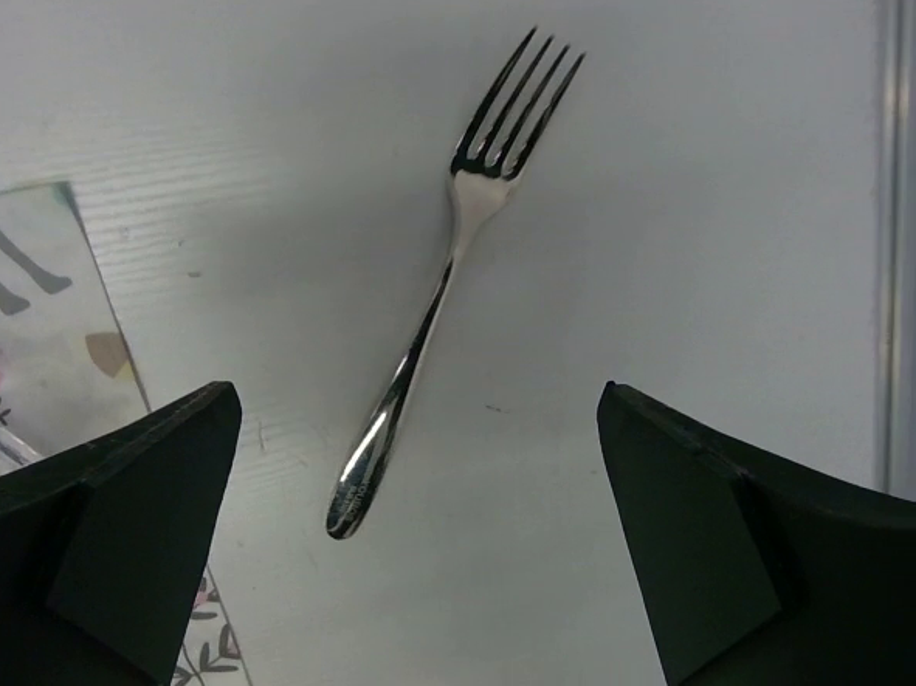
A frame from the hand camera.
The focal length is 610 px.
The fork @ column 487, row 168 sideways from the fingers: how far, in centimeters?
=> 2.5 cm right
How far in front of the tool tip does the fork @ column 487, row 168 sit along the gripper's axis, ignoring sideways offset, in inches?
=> 3.8 in
